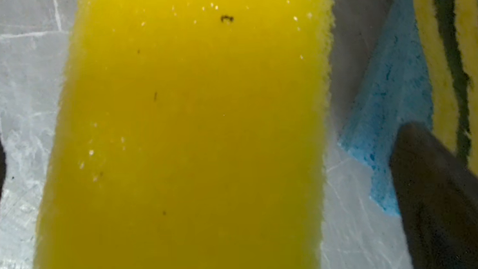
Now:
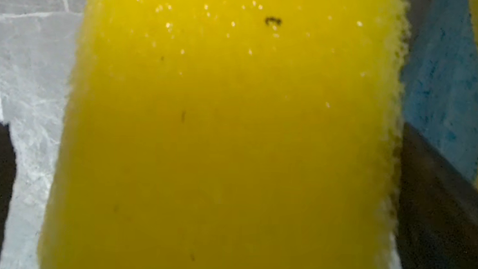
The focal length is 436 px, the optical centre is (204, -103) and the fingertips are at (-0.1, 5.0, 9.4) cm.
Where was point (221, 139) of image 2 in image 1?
[180, 114]
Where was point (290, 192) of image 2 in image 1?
[236, 155]
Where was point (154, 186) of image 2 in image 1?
[127, 154]
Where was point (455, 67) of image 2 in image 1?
[404, 68]
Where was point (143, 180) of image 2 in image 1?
[117, 150]
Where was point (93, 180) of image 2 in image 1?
[81, 151]
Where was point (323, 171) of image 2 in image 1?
[262, 137]
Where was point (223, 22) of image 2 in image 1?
[187, 20]
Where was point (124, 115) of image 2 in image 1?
[102, 97]
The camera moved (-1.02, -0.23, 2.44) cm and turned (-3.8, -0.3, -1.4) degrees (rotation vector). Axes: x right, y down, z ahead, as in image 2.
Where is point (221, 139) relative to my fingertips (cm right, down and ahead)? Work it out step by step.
Match in image 1: (180, 114)
Lens distortion: small
Corrected for the turn = (180, 114) rotated by (3.8, 0.3, 1.4) degrees = (178, 78)
Shift in y = 78 - 139 = -61 px
Pixels from centre = 78 - (-103) = 181 px
Depth = (focal length · move down - pixels from centre · move ahead) / shift = (436 · (-0.23) - 181 · 2.44) / (-61) = (-100.28 - 441.64) / (-61) = -541.92 / (-61) = 8.9 cm
Right of the camera ≈ 0.3 cm
Down from the camera ≈ 4.6 cm
From the fingertips = (right, down, depth) - fingertips = (0.3, 4.6, 8.9) - (-0.1, 5.0, 9.4) = (0.4, -0.4, -0.5) cm
Would closing now pinch that exact spot? yes
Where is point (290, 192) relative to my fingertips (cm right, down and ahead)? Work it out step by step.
Match in image 1: (236, 155)
Lens distortion: small
Corrected for the turn = (236, 155) rotated by (3.8, 0.3, 1.4) degrees = (231, 118)
Shift in y = 118 - 192 = -74 px
Pixels from centre = 118 - (-103) = 221 px
Depth = (focal length · move down - pixels from centre · move ahead) / shift = (436 · (-0.23) - 221 · 2.44) / (-74) = (-100.28 - 539.24) / (-74) = -639.52 / (-74) = 8.6 cm
Right of the camera ≈ 1.7 cm
Down from the camera ≈ 5.5 cm
From the fingertips = (right, down, depth) - fingertips = (1.7, 5.5, 8.6) - (-0.1, 5.0, 9.4) = (1.8, 0.5, -0.8) cm
Would closing now pinch that exact spot? yes
